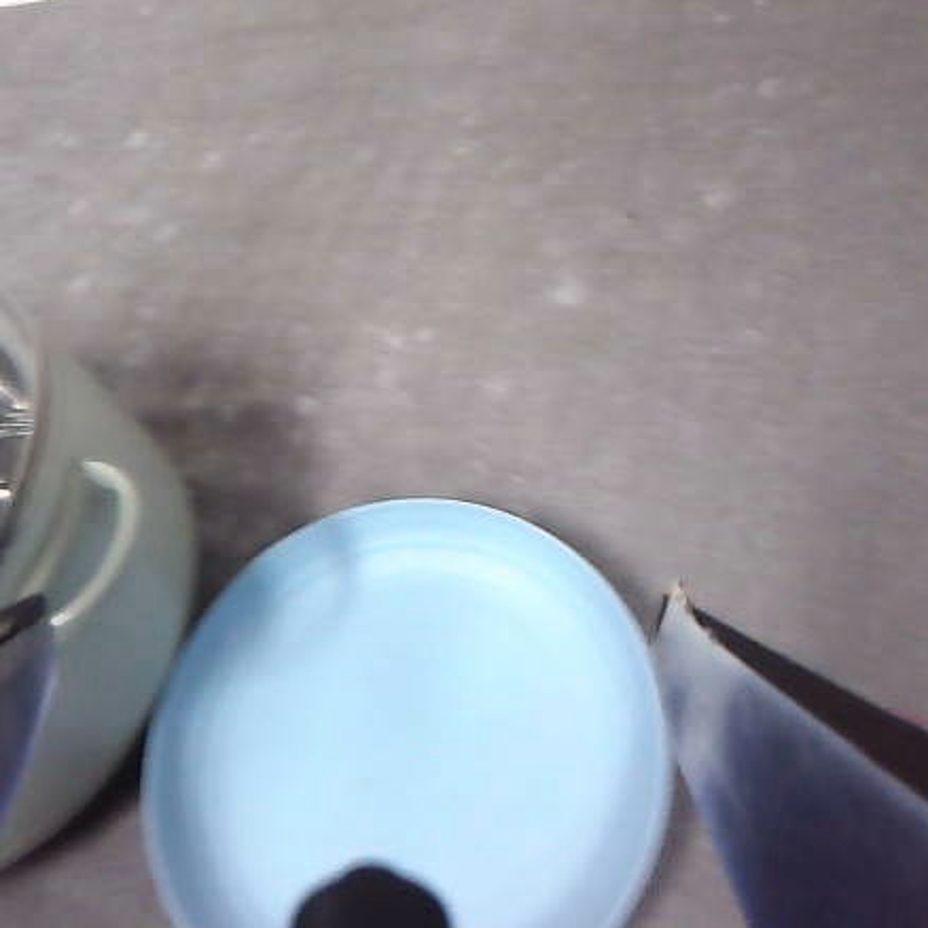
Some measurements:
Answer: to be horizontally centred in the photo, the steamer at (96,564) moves right.
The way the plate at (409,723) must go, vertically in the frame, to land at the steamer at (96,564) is up.
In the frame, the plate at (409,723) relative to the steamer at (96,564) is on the right.
